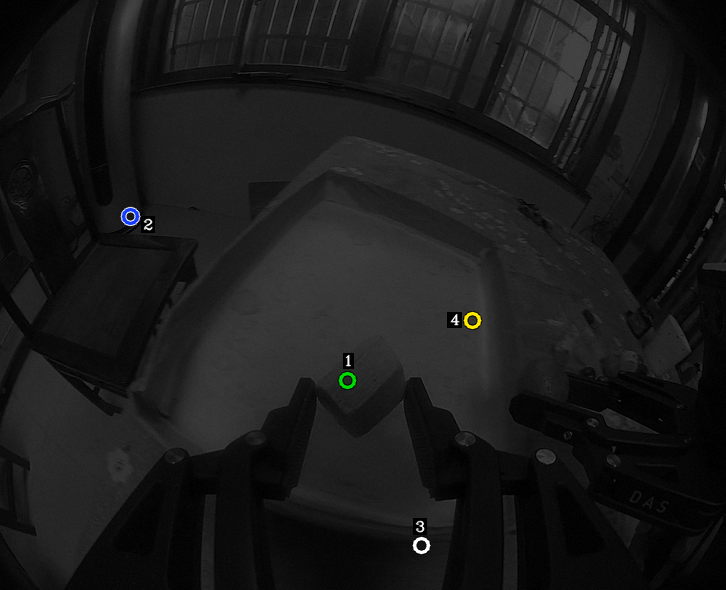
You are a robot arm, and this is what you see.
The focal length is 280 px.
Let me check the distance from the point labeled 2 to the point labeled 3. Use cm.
194.7
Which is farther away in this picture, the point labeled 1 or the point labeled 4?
point labeled 4
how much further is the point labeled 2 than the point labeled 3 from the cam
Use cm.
109.0
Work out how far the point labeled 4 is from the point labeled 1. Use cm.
19.4
